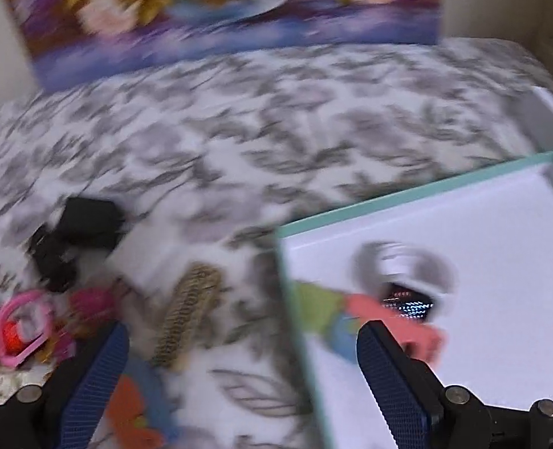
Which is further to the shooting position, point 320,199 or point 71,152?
point 71,152

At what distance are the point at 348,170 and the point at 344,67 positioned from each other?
6.50 inches

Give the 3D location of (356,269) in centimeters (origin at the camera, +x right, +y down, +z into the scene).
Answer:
(5.8, 3.2, 24.6)

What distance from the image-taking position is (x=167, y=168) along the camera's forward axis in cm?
31.7

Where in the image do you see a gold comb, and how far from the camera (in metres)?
[188,319], 0.237 metres

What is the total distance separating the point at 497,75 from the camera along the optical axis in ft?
1.217

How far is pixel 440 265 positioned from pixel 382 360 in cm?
15.0

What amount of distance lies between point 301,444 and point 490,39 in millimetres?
589

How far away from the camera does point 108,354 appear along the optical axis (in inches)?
3.50

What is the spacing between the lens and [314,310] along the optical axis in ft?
0.717

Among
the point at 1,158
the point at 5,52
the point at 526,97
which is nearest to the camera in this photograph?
the point at 526,97

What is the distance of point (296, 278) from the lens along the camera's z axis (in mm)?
245

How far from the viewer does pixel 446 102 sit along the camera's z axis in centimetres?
34.0

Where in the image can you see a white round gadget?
(402, 268)

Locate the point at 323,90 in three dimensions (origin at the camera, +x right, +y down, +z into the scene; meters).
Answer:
(0.053, -0.144, 0.359)

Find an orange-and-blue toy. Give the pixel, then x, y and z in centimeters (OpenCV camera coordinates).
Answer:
(139, 413), at (-8.2, 11.8, 18.3)

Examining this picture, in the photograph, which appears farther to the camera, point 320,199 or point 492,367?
point 320,199

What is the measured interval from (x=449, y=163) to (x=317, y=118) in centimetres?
13.6

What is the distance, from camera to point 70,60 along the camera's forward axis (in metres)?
0.398

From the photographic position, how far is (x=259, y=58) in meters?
0.406
